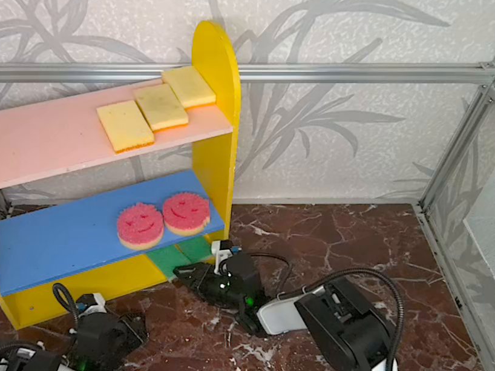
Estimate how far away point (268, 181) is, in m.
1.24
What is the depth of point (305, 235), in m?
1.18
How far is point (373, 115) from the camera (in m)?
1.08
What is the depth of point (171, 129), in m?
0.79
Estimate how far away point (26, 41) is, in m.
0.93
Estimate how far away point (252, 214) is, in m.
1.22
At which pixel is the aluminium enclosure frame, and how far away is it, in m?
(463, 70), 0.969 m
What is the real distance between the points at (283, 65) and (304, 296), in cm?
54.8
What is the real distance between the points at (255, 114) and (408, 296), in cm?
56.4
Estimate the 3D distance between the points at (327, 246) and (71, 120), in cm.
70.0
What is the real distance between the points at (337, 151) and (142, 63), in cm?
54.7
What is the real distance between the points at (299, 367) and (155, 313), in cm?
33.7
